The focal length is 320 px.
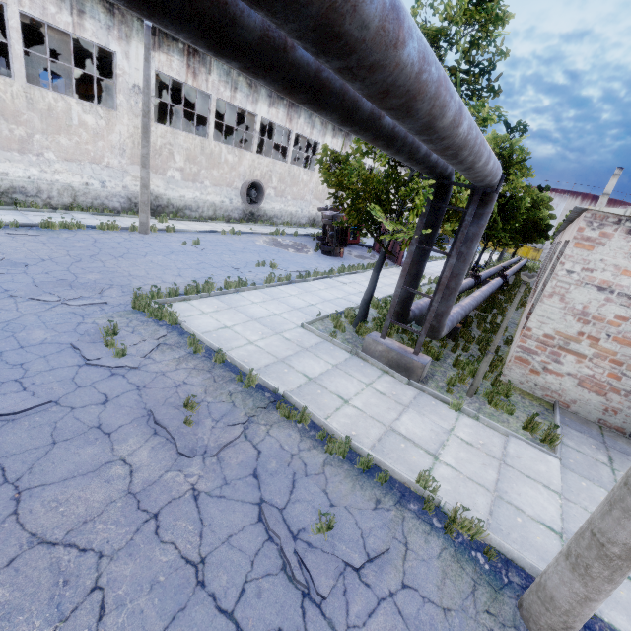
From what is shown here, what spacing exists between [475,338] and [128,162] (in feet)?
67.4

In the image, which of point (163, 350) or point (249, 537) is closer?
point (249, 537)

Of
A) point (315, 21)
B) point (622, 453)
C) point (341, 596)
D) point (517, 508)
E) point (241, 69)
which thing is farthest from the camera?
point (622, 453)

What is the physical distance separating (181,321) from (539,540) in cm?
831

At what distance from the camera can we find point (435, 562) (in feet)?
13.4

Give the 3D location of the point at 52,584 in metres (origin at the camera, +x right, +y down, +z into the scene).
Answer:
(-2.56, 2.61, 3.07)

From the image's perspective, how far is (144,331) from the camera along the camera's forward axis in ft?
24.9

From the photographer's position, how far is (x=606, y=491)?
6.04 metres

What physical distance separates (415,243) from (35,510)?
26.7 ft

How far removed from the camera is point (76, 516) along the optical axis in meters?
3.65

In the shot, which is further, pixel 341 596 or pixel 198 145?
pixel 198 145

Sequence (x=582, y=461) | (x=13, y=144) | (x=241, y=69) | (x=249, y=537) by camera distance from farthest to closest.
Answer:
(x=13, y=144) > (x=582, y=461) > (x=249, y=537) > (x=241, y=69)

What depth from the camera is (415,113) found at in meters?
2.95

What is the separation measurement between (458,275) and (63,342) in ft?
29.6

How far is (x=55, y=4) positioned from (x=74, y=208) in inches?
336

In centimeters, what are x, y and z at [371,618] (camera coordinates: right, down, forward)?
(60, 325, 338)

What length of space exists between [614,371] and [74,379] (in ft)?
39.7

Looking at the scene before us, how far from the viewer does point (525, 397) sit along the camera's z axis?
882 cm

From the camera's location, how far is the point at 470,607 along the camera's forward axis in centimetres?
369

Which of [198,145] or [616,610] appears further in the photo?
[198,145]

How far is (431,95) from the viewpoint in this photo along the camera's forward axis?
283 centimetres

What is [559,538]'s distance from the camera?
4824 millimetres

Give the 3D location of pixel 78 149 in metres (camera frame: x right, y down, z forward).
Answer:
(-12.20, -8.55, 16.23)
